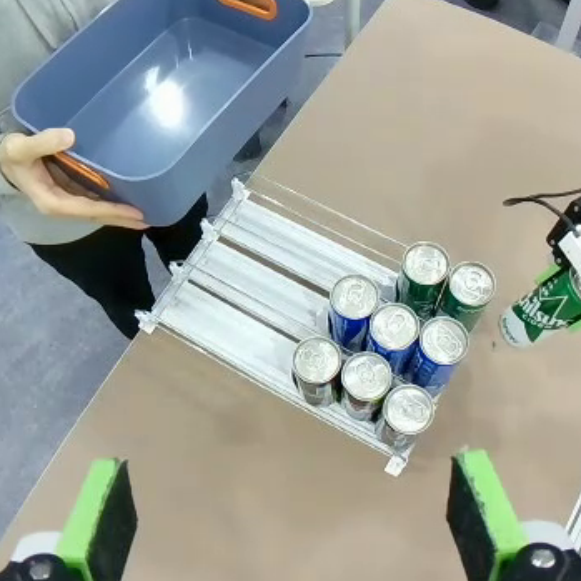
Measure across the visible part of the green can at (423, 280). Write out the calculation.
Actual size ≈ 5.0 cm
Edges: (399, 273), (444, 286)
Size in the image = sqrt((444 - 399)^2 + (286 - 273)^2) = 47 px
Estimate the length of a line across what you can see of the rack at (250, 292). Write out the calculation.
Actual size ≈ 25.7 cm
Edges: (270, 392), (366, 228)
Size in the image = sqrt((366 - 270)^2 + (392 - 228)^2) = 190 px
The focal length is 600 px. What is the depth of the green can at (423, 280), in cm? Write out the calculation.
Depth = focal length * actual size / size in the image = 600 * 5.0 / 47 = 63.8 cm
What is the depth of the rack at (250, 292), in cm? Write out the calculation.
Depth = focal length * actual size / size in the image = 600 * 25.7 / 190 = 81.2 cm
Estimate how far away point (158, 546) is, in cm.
65.7
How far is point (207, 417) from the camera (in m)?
0.719
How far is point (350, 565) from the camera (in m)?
0.638
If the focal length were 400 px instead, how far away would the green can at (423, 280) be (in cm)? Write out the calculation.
Depth = focal length * actual size / size in the image = 400 * 5.0 / 47 = 42.6 cm
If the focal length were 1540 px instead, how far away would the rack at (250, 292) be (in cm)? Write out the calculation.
Depth = focal length * actual size / size in the image = 1540 * 25.7 / 190 = 208.3 cm
